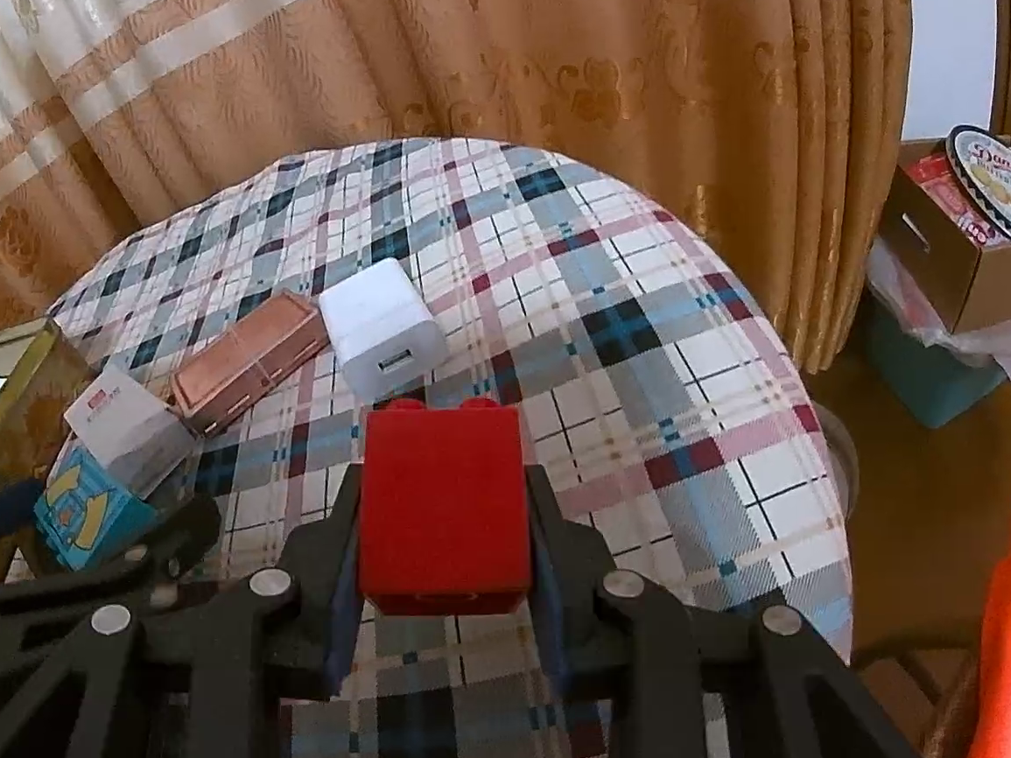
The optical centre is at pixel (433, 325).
Tell me the x, y and z of the white charger as seen from the camera, in m, with x right, y up, z backward.
=> (-0.020, 0.003, -0.191)
